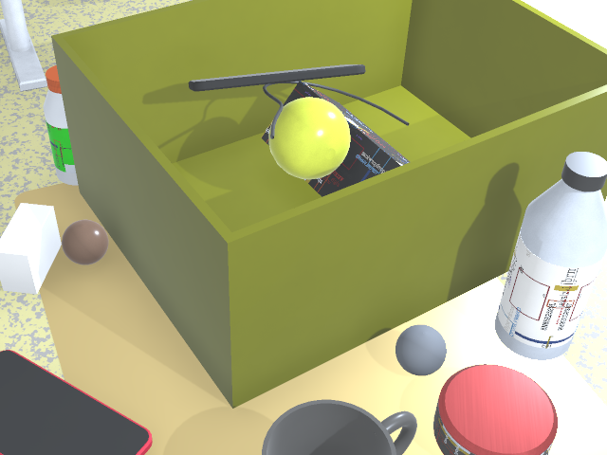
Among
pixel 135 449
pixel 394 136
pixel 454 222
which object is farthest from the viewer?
pixel 394 136

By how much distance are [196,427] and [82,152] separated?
0.280 metres

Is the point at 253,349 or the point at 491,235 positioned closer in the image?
the point at 253,349

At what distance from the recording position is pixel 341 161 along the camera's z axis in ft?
2.373

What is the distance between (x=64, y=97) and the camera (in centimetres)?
73.5

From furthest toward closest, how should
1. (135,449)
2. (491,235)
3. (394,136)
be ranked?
1. (394,136)
2. (491,235)
3. (135,449)

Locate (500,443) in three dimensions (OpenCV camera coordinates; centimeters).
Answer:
(13.5, 14.8, 57.4)

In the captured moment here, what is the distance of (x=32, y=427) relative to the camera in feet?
1.974

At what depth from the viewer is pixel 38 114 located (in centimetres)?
91.1

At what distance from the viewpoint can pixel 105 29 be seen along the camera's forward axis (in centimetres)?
71.8

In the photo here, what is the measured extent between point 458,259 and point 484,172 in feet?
0.290

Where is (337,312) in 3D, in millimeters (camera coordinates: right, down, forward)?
(26, 64, 633)

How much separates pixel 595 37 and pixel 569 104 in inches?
19.51

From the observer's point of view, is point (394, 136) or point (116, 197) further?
point (394, 136)

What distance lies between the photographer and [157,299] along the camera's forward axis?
70.3cm

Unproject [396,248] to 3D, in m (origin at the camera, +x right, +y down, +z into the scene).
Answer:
(0.070, 0.016, 0.628)

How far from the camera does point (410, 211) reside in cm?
61.0

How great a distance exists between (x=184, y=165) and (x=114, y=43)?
6.26 inches

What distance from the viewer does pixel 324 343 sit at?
25.56 inches

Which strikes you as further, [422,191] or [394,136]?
[394,136]

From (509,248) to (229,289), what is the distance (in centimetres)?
29.4

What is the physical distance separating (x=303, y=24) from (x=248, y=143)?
0.446 feet

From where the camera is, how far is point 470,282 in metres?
0.725
